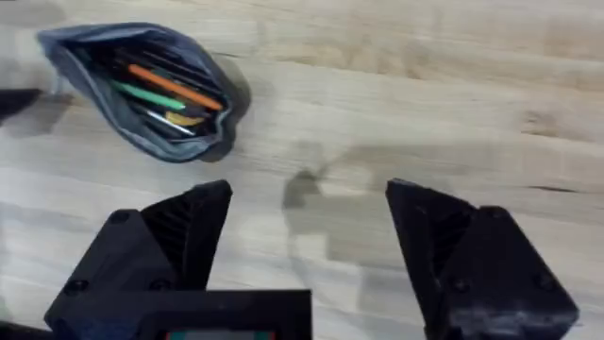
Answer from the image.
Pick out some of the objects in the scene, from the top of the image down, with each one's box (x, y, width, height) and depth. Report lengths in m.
- gray fabric pencil pouch: [38, 23, 210, 139]; 0.349 m
- orange pen: [128, 64, 95, 46]; 0.386 m
- green pen: [110, 80, 76, 30]; 0.389 m
- yellow plastic item: [166, 111, 38, 16]; 0.390 m

